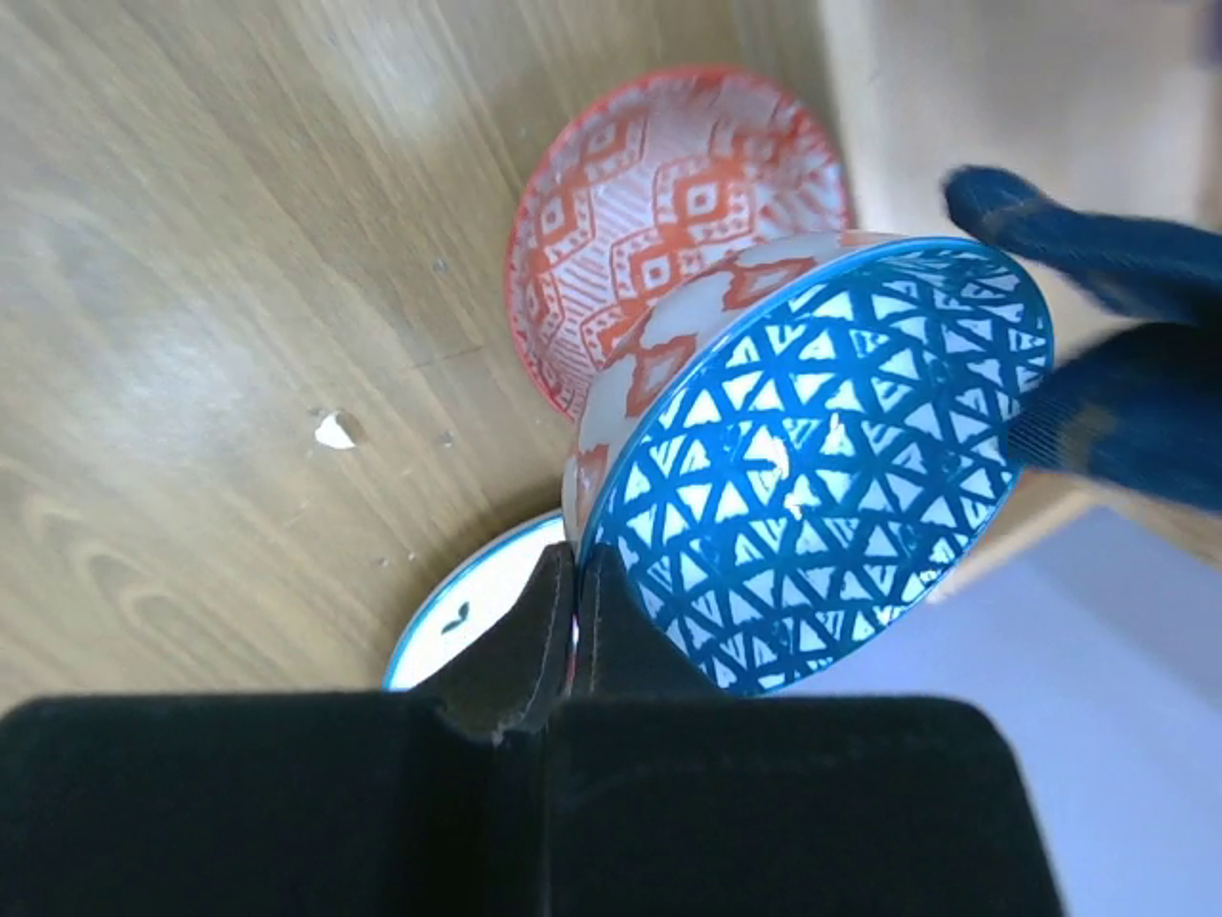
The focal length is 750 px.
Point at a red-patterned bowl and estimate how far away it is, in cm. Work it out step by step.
Pixel: (697, 163)
Opposite edges: (509, 314), (802, 107)
Size in pixels = sqrt((802 - 509)**2 + (314 - 107)**2) = 359 px
Physical size ~ 12.0 cm
Distance from the camera = focal length * physical size / size in pixels = 750 * 12.0 / 359 = 25.1 cm
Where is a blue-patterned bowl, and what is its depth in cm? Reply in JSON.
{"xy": [808, 472], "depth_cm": 19.6}
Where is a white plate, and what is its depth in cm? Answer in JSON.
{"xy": [482, 591], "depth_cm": 31.8}
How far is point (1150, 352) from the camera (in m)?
0.118
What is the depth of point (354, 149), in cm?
23.4
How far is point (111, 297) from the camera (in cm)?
22.9
